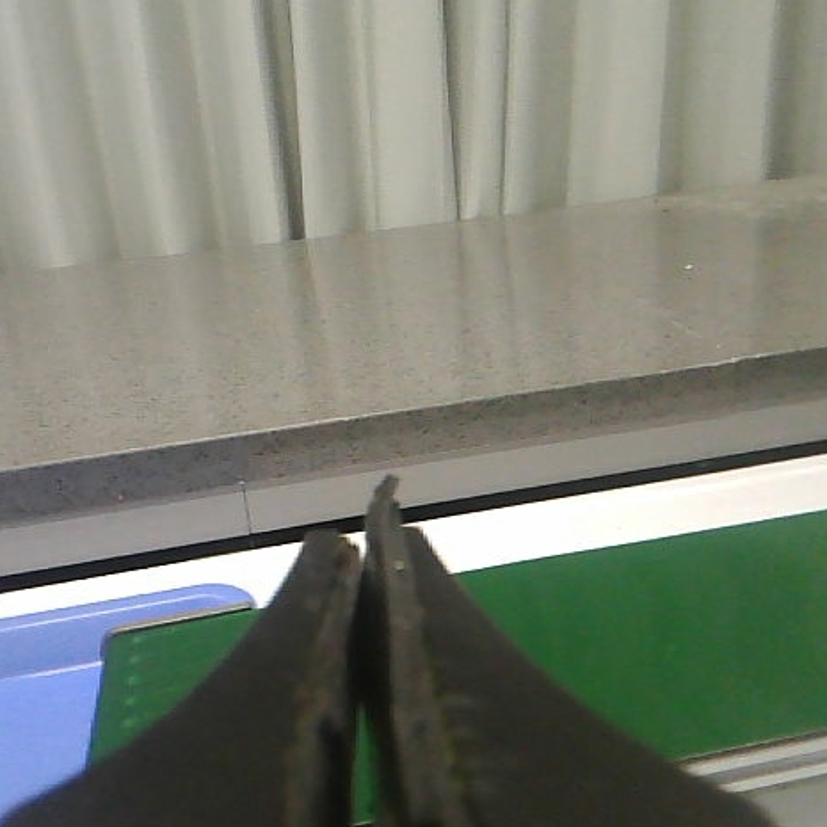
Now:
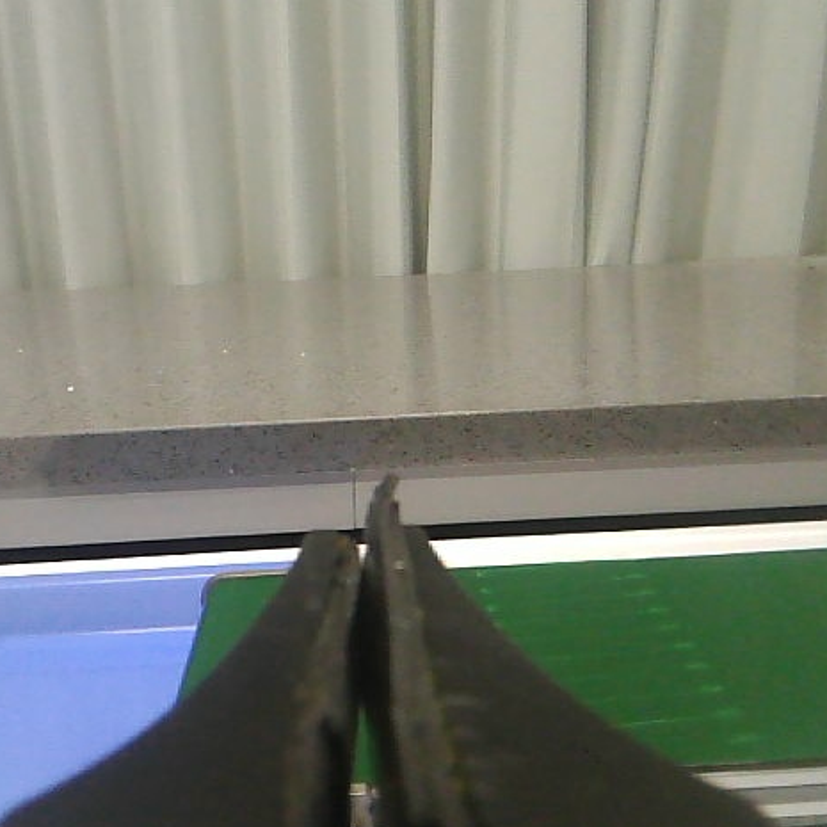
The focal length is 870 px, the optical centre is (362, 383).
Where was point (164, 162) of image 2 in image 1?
[19, 142]
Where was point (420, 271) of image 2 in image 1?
[298, 235]
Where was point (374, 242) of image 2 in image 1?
[249, 210]
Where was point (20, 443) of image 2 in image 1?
out of view
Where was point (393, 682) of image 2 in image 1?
on the gripper
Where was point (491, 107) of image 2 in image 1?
[354, 67]
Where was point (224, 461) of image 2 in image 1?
[113, 488]
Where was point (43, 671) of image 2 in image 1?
out of view
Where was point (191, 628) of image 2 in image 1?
[95, 664]
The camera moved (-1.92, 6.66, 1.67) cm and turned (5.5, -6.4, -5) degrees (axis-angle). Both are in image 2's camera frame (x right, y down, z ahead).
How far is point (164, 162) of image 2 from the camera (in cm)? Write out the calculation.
Same point in image 1: (19, 142)
Lens distortion: small
Without the rotation = (19, 142) rotated by (-5.5, 6.4, 5) degrees = (150, 214)
Shift in y = 214 - 162 = 52 px
Pixels from centre = 214 - 383 = -169 px
Depth = (focal length * move down - pixels from centre * move ahead) / shift = (870 * 6.66 - (-169) * 1.67) / 52 = (5794.2 - (-282.23)) / 52 = 6076.43 / 52 = 116.9 cm
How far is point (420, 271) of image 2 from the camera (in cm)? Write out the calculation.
Same point in image 1: (298, 235)
Lens distortion: small
Without the rotation = (298, 235) rotated by (-5.5, 6.4, 5) degrees = (405, 319)
Shift in y = 319 - 271 = 48 px
Pixels from centre = 319 - 383 = -64 px
Depth = (focal length * move down - pixels from centre * move ahead) / shift = (870 * 6.66 - (-64) * 1.67) / 48 = (5794.2 - (-106.88)) / 48 = 5901.08 / 48 = 122.9 cm
